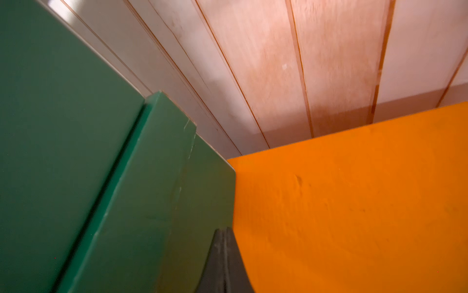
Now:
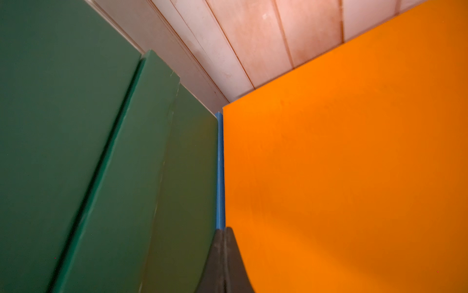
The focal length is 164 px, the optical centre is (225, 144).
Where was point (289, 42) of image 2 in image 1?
[310, 96]
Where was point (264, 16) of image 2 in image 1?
[284, 66]
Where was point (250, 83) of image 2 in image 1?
[258, 127]
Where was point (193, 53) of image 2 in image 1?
[196, 90]
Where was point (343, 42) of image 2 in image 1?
[376, 108]
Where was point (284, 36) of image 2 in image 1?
[305, 90]
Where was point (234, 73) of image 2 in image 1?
[241, 115]
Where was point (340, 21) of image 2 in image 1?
[375, 85]
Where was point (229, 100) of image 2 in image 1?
[234, 142]
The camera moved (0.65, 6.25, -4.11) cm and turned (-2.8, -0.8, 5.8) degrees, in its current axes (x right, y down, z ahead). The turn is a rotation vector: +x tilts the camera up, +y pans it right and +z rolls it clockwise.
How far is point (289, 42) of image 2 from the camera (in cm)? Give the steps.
Match in image 1: (310, 96)
Lens distortion: small, but non-square pixels can throw off triangulation
Depth ≈ 23.6 cm
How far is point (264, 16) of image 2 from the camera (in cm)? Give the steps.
Match in image 1: (284, 66)
Lens distortion: small, but non-square pixels can throw off triangulation
Depth ≈ 21.5 cm
